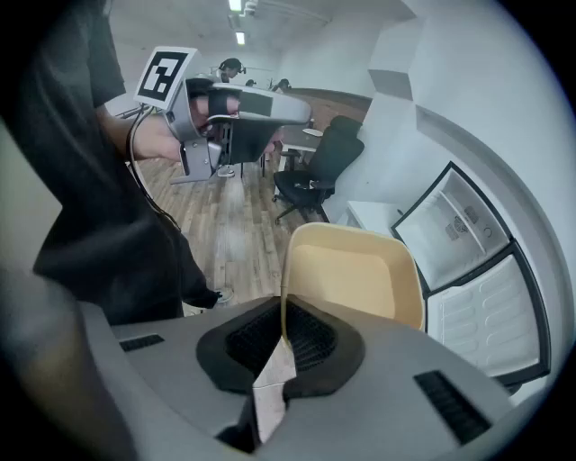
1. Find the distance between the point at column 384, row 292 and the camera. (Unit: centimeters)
It's 14.3 cm away.
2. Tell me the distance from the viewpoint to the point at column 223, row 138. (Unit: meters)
The camera is 0.146 m from the point at column 223, row 138.
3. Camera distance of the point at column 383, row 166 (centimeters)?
I'd estimate 89.7 cm.
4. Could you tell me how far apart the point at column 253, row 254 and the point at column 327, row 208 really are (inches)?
Around 39.2 in.
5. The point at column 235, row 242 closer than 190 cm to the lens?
Yes
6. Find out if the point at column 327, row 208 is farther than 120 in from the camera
No
